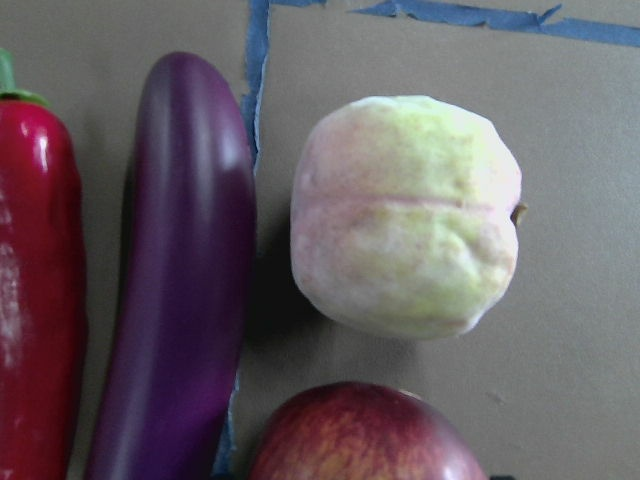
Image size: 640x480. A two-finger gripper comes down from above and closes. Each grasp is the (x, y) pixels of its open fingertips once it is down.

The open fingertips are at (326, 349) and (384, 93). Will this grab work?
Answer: Yes

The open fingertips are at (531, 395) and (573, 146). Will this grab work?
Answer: No

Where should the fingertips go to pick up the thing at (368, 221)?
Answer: [[320, 109], [461, 343]]

